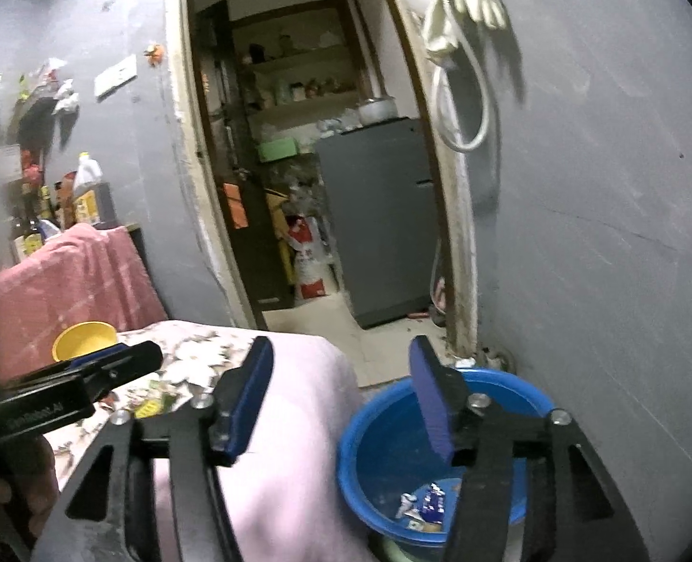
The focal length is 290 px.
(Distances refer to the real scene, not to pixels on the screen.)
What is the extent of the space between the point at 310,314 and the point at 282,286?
0.835 ft

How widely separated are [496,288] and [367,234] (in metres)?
0.550

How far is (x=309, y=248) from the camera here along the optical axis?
5.607 ft

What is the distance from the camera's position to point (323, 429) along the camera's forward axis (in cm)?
29.7

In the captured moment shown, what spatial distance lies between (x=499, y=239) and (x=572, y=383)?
486 millimetres

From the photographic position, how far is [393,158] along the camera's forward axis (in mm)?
1092

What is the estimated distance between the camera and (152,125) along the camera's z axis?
62.3 cm

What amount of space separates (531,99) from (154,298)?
110.0 cm

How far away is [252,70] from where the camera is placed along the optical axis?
160.1 centimetres

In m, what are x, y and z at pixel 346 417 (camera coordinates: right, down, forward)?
(0.002, 0.190, 0.377)

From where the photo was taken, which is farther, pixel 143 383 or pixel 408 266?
pixel 408 266

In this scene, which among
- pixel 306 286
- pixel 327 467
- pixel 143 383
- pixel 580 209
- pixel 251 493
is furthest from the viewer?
pixel 306 286

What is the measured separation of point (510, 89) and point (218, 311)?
1.028m

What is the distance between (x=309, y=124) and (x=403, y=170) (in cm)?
111.9

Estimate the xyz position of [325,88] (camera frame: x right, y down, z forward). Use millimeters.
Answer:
(-133, -1344, 1723)

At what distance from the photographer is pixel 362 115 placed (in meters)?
1.184

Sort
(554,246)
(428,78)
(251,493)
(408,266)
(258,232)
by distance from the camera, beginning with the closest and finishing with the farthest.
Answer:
(251,493)
(554,246)
(428,78)
(408,266)
(258,232)

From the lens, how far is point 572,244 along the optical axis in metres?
0.497

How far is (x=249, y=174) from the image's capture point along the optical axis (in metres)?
1.475

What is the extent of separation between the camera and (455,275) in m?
0.910

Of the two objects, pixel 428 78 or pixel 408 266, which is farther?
pixel 408 266

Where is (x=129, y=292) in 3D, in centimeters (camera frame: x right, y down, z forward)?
(-55.4, 3.4, 60.3)
